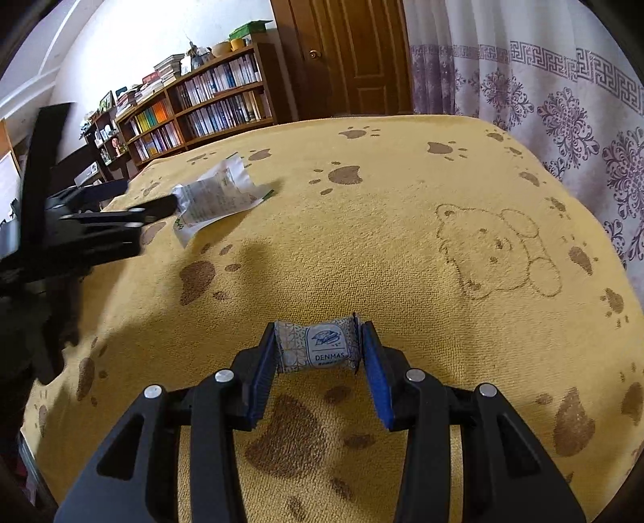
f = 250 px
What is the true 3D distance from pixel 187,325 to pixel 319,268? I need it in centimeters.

Approx. 10.4 centimetres.

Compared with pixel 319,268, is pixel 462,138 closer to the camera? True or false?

False.

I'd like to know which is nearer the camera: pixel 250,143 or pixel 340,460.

Pixel 340,460.

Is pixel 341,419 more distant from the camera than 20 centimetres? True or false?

False.

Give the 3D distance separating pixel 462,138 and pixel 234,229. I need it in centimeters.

Approx. 33.8 centimetres.

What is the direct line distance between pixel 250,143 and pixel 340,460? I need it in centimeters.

Approx. 46.1 centimetres.

